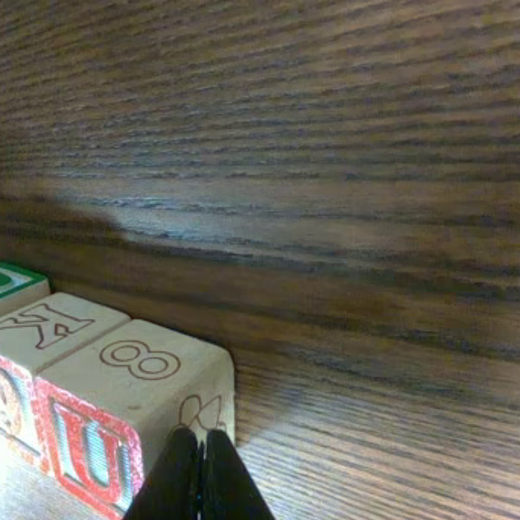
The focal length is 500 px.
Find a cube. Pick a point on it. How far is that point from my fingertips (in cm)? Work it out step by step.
Where the fingertips would meet: at (195, 453), depth ≈ 9.5 cm
Cube: at (145, 382), depth ≈ 9.9 cm
Forward = object depth − fingertip depth = 9.9 − 9.5 = 0.4 cm
Right of the fingertips ≈ -1.0 cm
Down from the fingertips ≈ -1.3 cm
Straight-line distance = √(forward² + right² + down²) = √(0.4² + (-1.0)² + (-1.3)²) = 1.7 cm
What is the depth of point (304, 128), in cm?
8.4
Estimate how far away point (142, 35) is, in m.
0.10
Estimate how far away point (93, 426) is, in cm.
9.5
